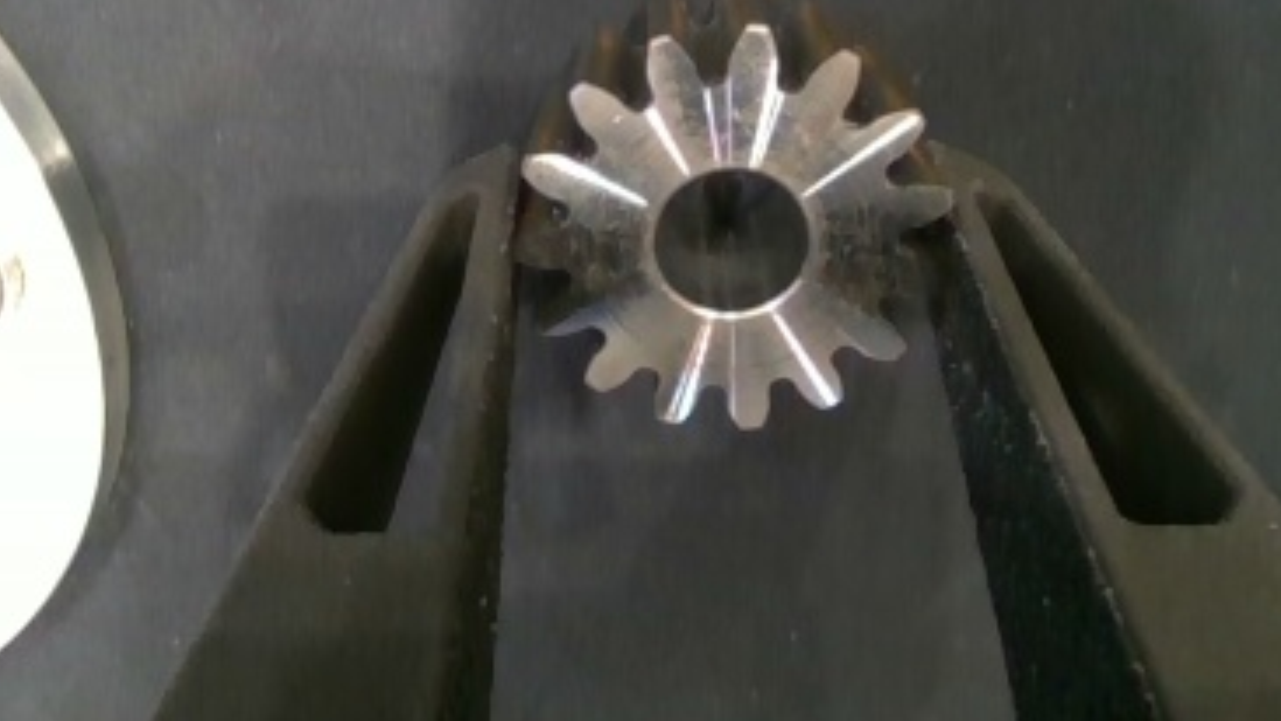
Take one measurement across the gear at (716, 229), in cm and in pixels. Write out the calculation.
Physical span ≈ 3.6 cm
Edges: (581, 252), (947, 192)
Span in pixels = √((947 - 581)² + (252 - 192)²) = 371 px
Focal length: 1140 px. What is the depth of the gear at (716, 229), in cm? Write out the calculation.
Distance = focal length × physical span / span in pixels = 1140 × 3.6 / 371 = 11.1 cm
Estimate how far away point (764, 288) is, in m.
0.115
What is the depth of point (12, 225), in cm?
13.0
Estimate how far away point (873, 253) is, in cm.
11.1
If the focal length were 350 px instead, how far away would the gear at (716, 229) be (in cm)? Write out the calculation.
Distance = focal length × physical span / span in pixels = 350 × 3.6 / 371 = 3.4 cm
